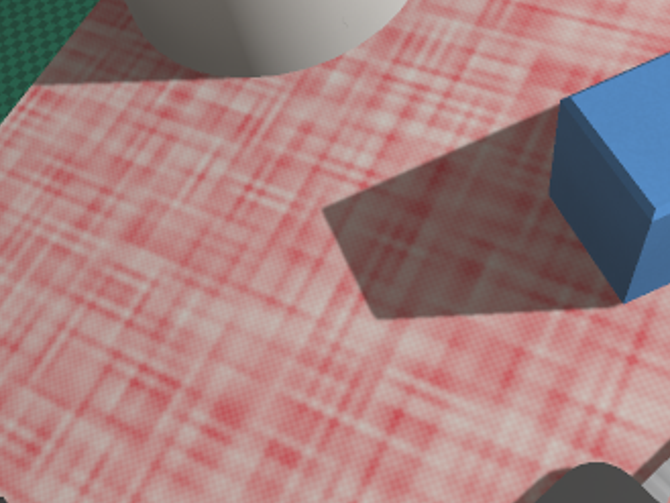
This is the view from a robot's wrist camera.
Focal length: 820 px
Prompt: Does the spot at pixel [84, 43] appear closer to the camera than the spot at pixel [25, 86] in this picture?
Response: Yes

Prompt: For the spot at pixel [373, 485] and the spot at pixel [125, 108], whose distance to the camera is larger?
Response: The spot at pixel [125, 108]

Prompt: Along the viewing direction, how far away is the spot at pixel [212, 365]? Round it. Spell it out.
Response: Eighteen centimetres

